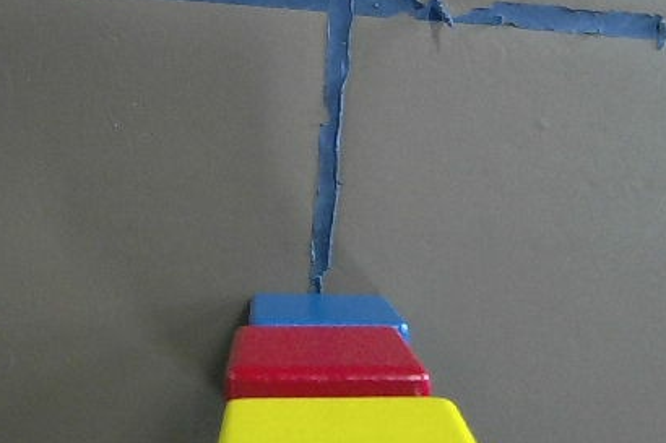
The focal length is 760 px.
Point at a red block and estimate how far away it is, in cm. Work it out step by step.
Pixel: (273, 359)
Opposite edges: (229, 362), (416, 359)
Size in the image = sqrt((416 - 229)^2 + (362 - 359)^2) = 187 px
True size: about 5.0 cm
Depth = focal length * true size / size in the image = 760 * 5.0 / 187 = 20.3 cm
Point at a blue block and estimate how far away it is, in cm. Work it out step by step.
Pixel: (270, 307)
Opposite edges: (250, 303), (404, 320)
Size in the image = sqrt((404 - 250)^2 + (320 - 303)^2) = 155 px
True size: about 5.4 cm
Depth = focal length * true size / size in the image = 760 * 5.4 / 155 = 26.5 cm
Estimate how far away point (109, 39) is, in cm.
28.2
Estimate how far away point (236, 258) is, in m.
0.280
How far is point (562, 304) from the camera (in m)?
0.286
